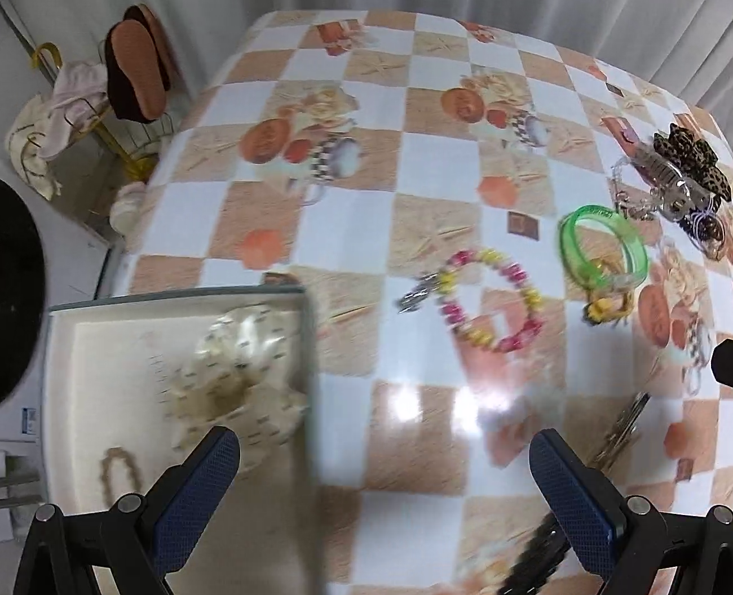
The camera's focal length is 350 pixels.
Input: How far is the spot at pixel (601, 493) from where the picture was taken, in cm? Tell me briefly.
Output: The spot at pixel (601, 493) sits 6.1 cm from the camera.
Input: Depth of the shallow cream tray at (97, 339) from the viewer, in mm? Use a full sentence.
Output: Relative to the camera, the shallow cream tray at (97, 339) sits at a depth of 207 mm.
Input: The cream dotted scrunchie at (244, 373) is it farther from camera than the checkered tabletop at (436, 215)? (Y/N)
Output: N
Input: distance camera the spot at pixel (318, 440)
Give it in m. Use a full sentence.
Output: From the lens, the spot at pixel (318, 440) is about 0.192 m away.
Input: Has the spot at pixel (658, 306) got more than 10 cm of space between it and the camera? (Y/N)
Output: Y
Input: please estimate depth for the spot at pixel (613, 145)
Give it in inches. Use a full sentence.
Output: From where the picture was taken, the spot at pixel (613, 145) is about 10.7 in away.
